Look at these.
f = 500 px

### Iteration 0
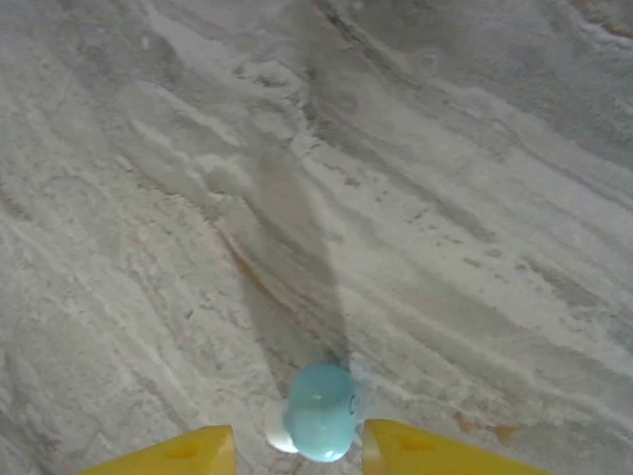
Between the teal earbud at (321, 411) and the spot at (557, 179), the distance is 6.2 centimeters.
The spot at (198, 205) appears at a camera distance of 12.1 centimeters.
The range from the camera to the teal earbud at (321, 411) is 10.1 centimeters.
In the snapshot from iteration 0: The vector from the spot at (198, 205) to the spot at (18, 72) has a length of 7.2 centimeters.

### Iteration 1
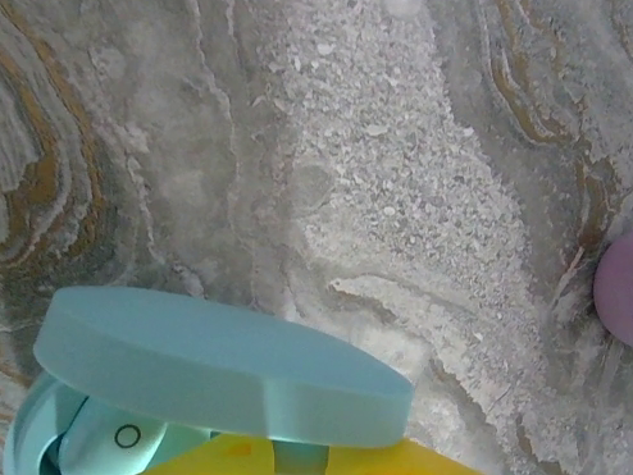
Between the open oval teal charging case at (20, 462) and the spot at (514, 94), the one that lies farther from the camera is the spot at (514, 94).
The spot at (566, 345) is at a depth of 16.4 centimeters.
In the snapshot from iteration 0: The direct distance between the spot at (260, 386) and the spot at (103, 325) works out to 5.7 centimeters.
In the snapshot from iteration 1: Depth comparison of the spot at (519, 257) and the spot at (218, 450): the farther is the spot at (519, 257).

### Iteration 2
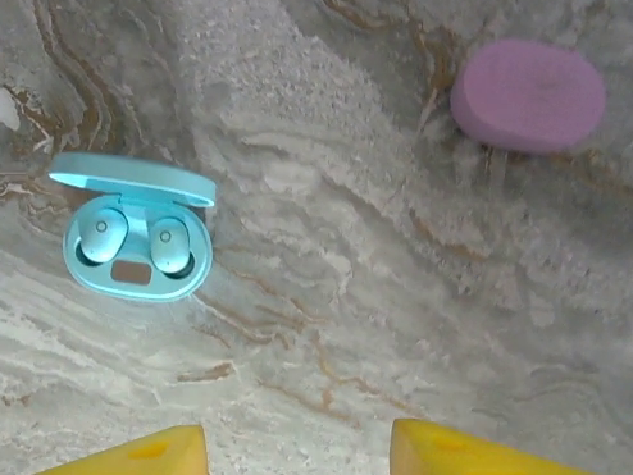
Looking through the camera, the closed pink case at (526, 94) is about 20.6 centimeters away.
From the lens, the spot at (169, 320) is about 21.1 centimeters away.

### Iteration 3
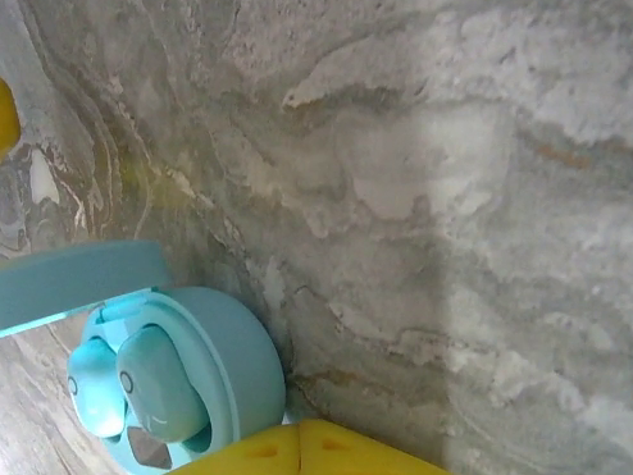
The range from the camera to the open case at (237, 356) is 8.6 centimeters.
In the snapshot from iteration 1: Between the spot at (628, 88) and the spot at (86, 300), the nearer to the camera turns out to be the spot at (86, 300).

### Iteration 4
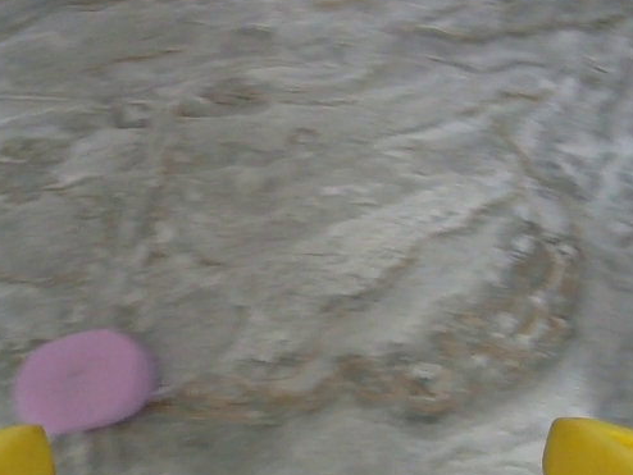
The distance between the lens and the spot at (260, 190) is 25.8 centimeters.
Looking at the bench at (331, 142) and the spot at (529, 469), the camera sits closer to the spot at (529, 469).
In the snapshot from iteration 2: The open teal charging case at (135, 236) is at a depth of 19.7 centimeters.
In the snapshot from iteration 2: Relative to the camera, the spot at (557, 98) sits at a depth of 20.6 centimeters.
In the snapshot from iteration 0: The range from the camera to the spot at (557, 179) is 8.5 centimeters.
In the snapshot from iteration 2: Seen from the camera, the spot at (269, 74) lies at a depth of 22.7 centimeters.
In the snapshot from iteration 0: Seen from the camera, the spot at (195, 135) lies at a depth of 11.7 centimeters.
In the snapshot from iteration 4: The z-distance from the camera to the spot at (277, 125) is 27.1 centimeters.
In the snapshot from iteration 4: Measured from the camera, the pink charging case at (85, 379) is 20.5 centimeters away.
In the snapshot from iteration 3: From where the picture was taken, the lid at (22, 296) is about 7.2 centimeters away.
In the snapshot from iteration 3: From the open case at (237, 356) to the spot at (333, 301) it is 1.9 centimeters.
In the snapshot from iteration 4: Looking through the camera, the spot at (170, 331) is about 23.6 centimeters away.
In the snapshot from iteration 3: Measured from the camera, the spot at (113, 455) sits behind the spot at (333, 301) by 2.4 centimeters.
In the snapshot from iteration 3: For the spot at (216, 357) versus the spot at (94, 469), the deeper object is the spot at (94, 469).
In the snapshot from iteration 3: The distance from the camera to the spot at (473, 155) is 6.6 centimeters.
